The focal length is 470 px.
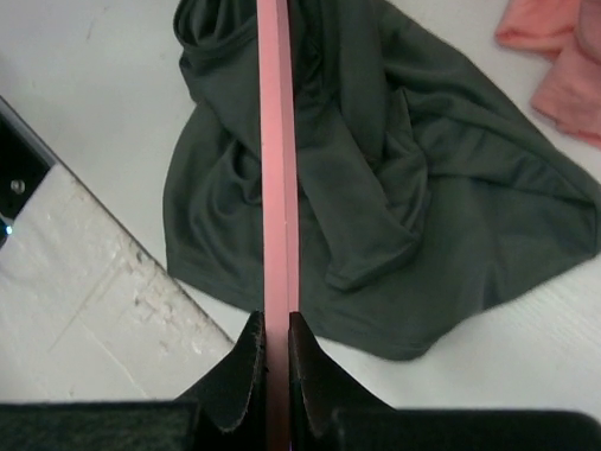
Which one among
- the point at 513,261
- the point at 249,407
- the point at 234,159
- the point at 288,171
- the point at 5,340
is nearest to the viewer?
the point at 249,407

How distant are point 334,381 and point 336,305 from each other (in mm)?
286

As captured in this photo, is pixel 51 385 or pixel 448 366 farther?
pixel 51 385

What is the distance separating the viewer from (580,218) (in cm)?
33.6

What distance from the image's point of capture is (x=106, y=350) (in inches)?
16.55

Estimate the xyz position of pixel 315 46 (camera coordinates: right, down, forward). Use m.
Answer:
(0.012, -0.140, 0.375)

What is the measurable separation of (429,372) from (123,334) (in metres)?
0.270

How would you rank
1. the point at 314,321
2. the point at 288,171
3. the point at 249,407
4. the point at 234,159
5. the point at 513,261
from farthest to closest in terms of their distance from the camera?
the point at 234,159
the point at 314,321
the point at 513,261
the point at 288,171
the point at 249,407

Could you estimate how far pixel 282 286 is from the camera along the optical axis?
132 mm

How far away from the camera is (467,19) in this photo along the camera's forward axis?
15.34 inches

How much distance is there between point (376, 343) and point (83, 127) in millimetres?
361

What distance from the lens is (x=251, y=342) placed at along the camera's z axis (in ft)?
0.373

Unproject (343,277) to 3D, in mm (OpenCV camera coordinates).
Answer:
(32, 40, 356)

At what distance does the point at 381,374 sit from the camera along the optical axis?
35.8 centimetres

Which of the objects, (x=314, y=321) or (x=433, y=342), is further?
(x=314, y=321)

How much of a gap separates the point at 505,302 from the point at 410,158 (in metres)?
0.128

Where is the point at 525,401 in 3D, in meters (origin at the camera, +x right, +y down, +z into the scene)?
(0.161, 0.126, 0.329)

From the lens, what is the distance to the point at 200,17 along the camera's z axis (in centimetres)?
36.8

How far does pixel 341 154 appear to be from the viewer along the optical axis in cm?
36.3

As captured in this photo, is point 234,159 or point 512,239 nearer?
point 512,239

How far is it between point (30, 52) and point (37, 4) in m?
0.058

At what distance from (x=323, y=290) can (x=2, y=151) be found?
1.220 feet

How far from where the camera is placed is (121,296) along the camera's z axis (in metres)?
0.426
